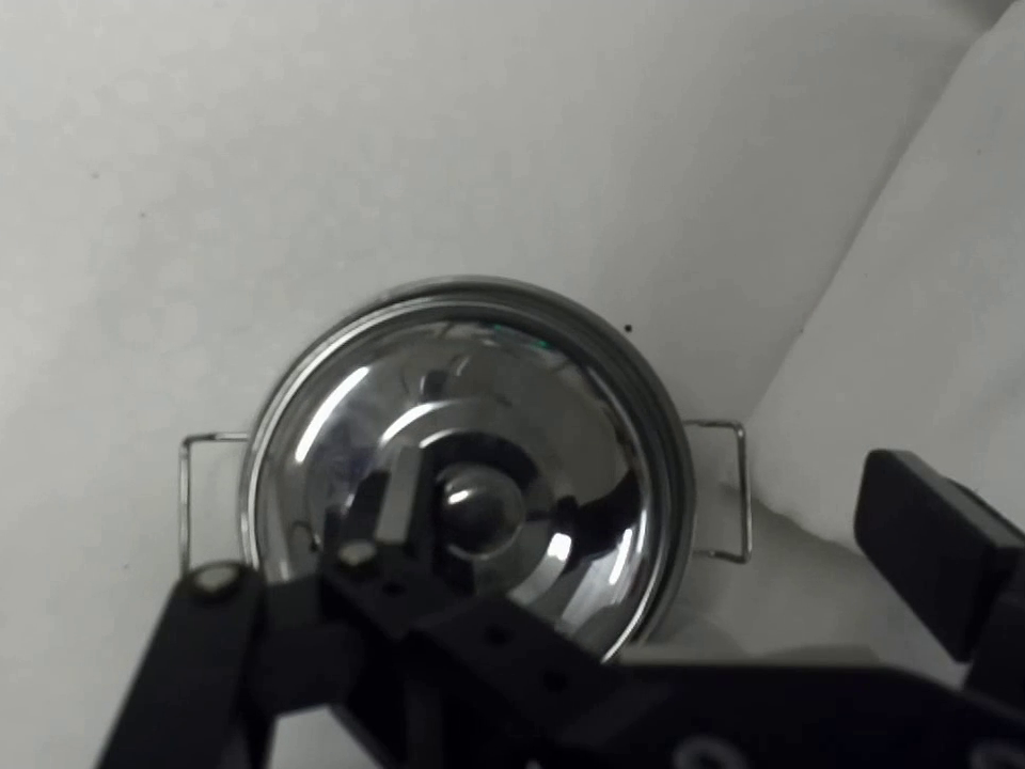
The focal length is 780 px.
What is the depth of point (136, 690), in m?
0.088
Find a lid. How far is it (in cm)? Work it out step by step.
Pixel: (473, 370)
Edges: (269, 401), (692, 500)
Apparent size = sqrt((692 - 269)^2 + (500 - 401)^2) = 434 px
Real size: about 10.2 cm
Depth = focal length * real size / apparent size = 780 * 10.2 / 434 = 18.3 cm
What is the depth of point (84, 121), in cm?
20.2
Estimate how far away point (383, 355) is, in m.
0.183
